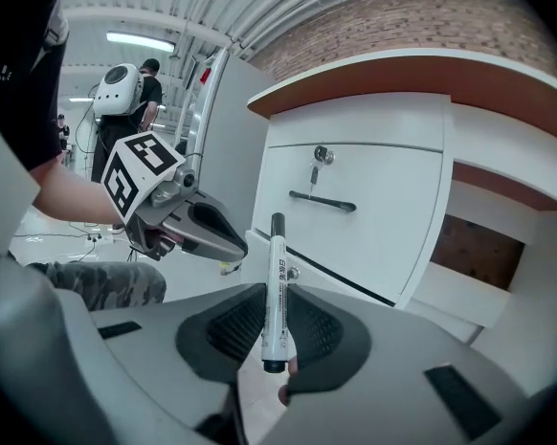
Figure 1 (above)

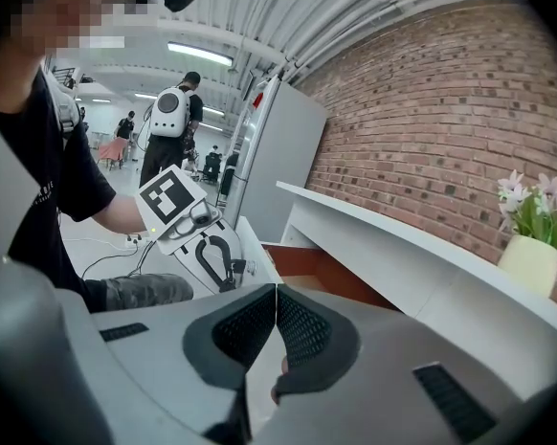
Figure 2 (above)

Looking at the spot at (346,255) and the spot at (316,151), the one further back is the spot at (316,151).
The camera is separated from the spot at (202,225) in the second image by 197 millimeters.
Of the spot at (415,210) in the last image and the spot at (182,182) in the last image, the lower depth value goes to the spot at (182,182) in the last image.
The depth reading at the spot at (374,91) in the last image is 712 millimeters.
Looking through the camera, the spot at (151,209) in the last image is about 146 millimeters away.
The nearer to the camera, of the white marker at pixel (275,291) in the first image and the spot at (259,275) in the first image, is the white marker at pixel (275,291) in the first image.
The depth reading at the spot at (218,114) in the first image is 823 millimeters.
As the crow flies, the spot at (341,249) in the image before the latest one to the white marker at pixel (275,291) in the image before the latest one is 136 millimeters.
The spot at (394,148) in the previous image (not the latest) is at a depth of 144 millimeters.
